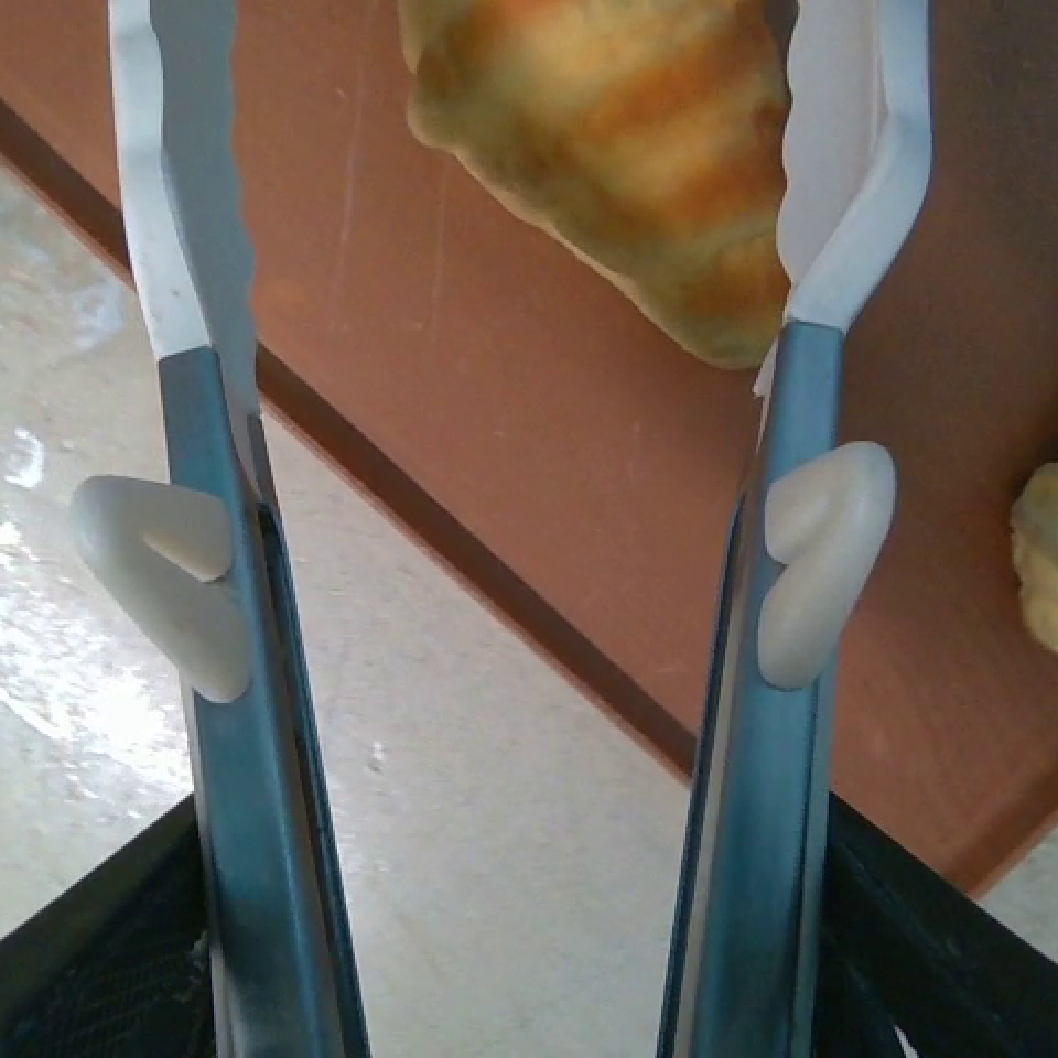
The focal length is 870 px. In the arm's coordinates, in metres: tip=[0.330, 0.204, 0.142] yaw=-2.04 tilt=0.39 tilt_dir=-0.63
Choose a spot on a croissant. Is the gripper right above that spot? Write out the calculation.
Croissant: at (616, 144)
Where the gripper would land: (476, 607)
Offset right in the picture ≈ 0.030 m
Offset up in the picture ≈ 0.104 m
Picture right, in the arm's axes = (cos(yaw), sin(yaw)) = (cos(-2.04), sin(-2.04)) = (-0.452, -0.892)
Picture up, in the arm's axes = (-sin(yaw), cos(yaw)) = (0.892, -0.452)
Move = offset right × picture right + offset up × picture up = 0.030 × (-0.452, -0.892) + 0.104 × (0.892, -0.452) = (0.079, -0.074) m
New position = tip + move = (0.330, 0.204) + (0.079, -0.074) = (0.409, 0.130) m
Distance to move = √(0.079² + (-0.074)²) = 0.108 m
Lined up (within 0.02 m)? 0.108 ≥ 0.02, so no
